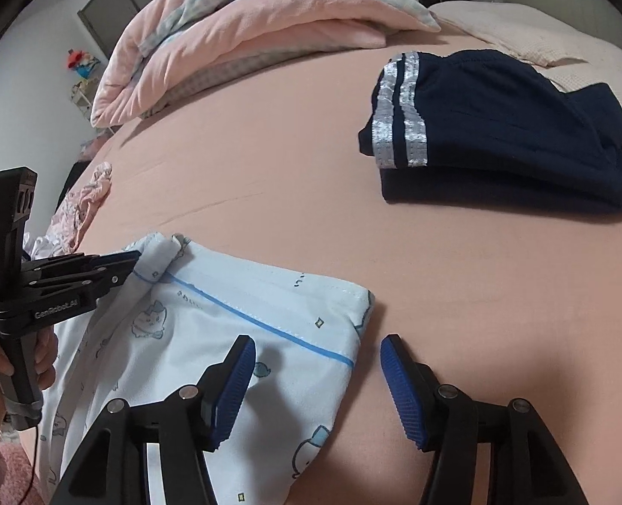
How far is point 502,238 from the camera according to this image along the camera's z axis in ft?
0.371

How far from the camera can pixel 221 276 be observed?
0.516 ft

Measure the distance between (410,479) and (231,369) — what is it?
8.4 cm

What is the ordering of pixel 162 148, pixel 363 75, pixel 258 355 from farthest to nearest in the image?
1. pixel 162 148
2. pixel 363 75
3. pixel 258 355

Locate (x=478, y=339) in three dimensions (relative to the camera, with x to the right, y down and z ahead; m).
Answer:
(0.072, 0.037, 0.093)

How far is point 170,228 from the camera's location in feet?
0.731

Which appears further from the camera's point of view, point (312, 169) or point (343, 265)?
point (312, 169)

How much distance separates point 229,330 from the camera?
13.4 centimetres

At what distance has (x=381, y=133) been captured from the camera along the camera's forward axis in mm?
122

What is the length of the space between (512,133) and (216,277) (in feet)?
0.631

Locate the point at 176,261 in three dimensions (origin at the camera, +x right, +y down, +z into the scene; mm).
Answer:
(-101, 6, 181)

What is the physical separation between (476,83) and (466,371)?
0.176 meters

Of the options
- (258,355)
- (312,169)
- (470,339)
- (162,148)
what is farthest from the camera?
(162,148)

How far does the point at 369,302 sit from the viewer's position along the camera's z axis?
0.377ft

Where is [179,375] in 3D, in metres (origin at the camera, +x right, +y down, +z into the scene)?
(-0.076, 0.069, 0.127)

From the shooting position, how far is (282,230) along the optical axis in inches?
6.61

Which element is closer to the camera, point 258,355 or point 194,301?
point 258,355

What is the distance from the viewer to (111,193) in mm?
393

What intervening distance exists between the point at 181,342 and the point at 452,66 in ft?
0.849

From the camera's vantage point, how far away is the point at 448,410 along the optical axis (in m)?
0.059

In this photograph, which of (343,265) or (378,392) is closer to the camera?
(378,392)

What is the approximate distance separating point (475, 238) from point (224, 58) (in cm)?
58.5

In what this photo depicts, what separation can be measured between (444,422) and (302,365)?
0.221ft
